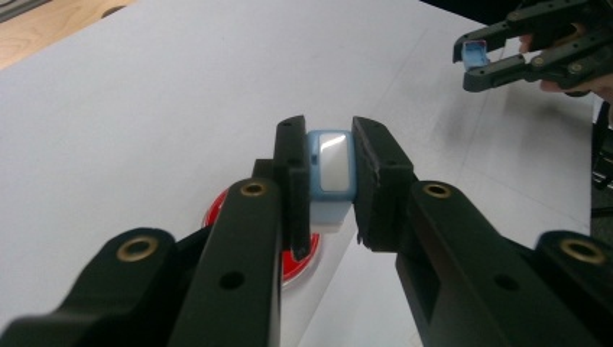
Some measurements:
### How far off is the spot at (x=70, y=38) from whoever took this picture, in m? Format: JSON
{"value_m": 0.299}

### Which of these two is further from the camera: the spot at (x=545, y=120), the spot at (x=568, y=221)? Format: JSON
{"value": "spot at (x=545, y=120)"}

### Kindly provide the distance between the spot at (x=568, y=221) and the spot at (x=70, y=38). Answer in m. Format: JSON
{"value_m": 0.476}

### What's the z-distance of the spot at (x=313, y=109) from the camera, in m? Format: JSON
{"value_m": 0.289}

### Camera-to-spot at (x=320, y=269) range, in m? Format: JSON
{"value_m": 0.210}

### How much further from the camera does the spot at (x=573, y=101) appear to be than the spot at (x=272, y=211), in m? Format: JSON
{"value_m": 0.272}

### Judging from the image, how far is the spot at (x=320, y=269) from the spot at (x=313, y=109), in m? Format: JSON
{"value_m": 0.147}

